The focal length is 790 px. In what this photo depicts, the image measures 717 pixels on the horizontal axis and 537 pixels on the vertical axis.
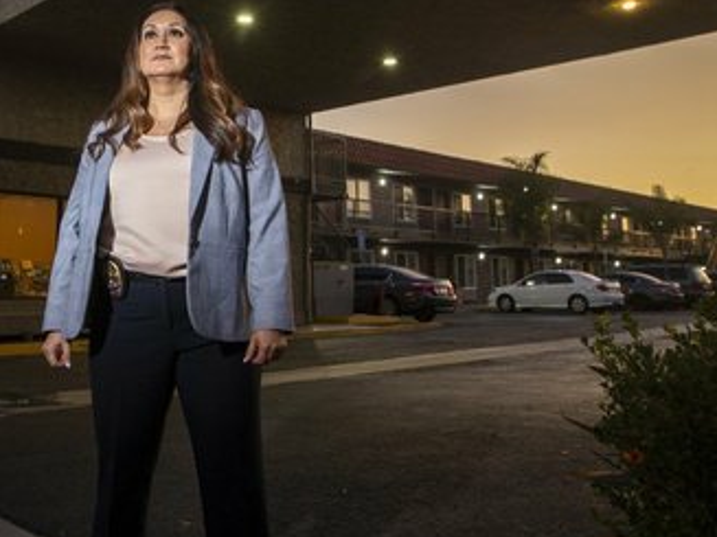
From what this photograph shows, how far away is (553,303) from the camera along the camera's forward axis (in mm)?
29000

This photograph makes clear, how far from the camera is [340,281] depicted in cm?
2157

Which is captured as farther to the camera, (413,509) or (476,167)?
(476,167)

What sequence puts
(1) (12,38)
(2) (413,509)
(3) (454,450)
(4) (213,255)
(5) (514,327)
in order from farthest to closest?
(5) (514,327)
(1) (12,38)
(3) (454,450)
(2) (413,509)
(4) (213,255)

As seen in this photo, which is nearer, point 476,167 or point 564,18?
point 564,18

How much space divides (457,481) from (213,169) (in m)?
2.90

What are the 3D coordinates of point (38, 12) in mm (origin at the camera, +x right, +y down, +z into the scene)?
(-4955, -3966, 11296)

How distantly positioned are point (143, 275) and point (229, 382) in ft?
1.23

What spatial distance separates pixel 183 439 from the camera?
5.30 meters

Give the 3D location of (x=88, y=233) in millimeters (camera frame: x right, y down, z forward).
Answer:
(-783, -99, 2212)

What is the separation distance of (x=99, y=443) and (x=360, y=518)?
1.91m

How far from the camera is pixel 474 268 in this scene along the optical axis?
151ft

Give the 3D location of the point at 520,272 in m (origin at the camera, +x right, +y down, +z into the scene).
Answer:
(8.90, -0.05, 48.89)

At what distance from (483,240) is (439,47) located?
98.0 feet

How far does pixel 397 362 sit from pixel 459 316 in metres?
15.5

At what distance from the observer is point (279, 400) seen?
23.9ft

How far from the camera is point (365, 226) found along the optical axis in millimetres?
36672

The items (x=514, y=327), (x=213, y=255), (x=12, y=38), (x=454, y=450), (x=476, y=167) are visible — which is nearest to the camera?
(x=213, y=255)

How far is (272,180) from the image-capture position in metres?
2.32

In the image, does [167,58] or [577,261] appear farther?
[577,261]

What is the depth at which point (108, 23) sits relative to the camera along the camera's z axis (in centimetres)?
1190

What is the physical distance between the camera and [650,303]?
29.3m

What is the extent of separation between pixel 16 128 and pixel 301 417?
1000 centimetres
